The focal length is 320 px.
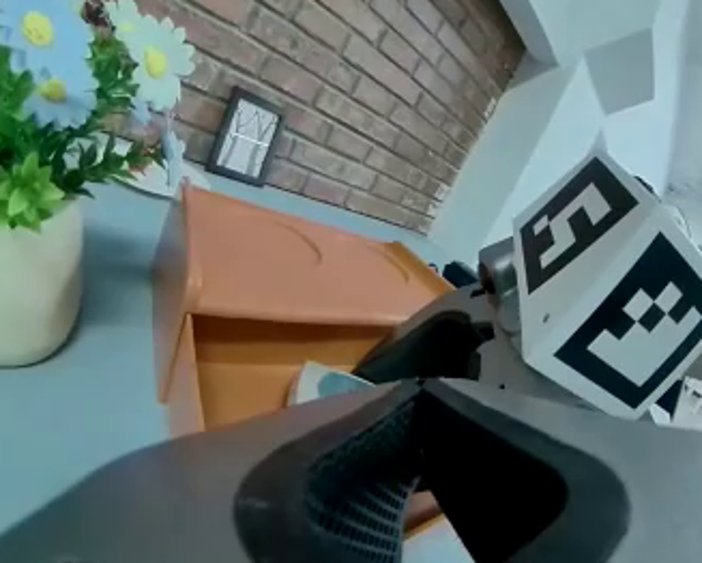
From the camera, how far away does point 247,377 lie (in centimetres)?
20.5

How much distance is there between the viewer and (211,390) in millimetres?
184

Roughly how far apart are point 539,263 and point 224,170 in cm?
55.6

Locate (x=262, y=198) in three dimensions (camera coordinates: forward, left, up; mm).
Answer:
(555, 156, 140)

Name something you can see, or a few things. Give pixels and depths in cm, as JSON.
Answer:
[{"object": "container", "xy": [260, 291], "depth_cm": 18.2}]

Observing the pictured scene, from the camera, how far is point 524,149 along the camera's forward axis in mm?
781

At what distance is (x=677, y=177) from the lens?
291.6 cm

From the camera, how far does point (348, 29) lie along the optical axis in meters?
0.52

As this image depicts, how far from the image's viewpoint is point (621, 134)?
3.871 ft

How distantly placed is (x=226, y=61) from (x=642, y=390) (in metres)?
0.64

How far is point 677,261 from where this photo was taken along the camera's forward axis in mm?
70

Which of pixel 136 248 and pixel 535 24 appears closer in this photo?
pixel 136 248

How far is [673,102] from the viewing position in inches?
62.58

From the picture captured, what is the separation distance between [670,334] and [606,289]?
3.6cm

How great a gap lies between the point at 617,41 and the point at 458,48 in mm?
486

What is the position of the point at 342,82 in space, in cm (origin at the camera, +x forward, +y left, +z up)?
(58.4, 2.9, 39.8)

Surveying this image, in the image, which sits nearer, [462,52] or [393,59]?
[393,59]

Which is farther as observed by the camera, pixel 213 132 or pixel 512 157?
pixel 512 157
